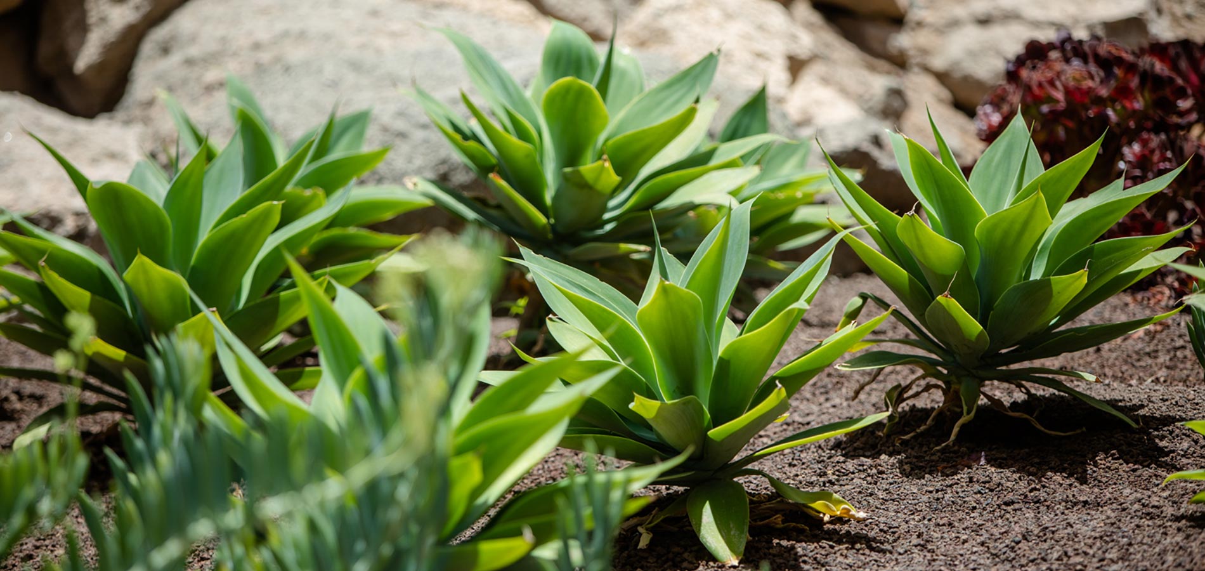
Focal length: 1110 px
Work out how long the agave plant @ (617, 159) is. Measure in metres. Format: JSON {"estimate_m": 0.66}
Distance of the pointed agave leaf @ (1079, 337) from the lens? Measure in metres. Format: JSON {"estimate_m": 1.34}
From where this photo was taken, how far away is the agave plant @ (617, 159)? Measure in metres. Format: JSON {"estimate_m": 1.67}
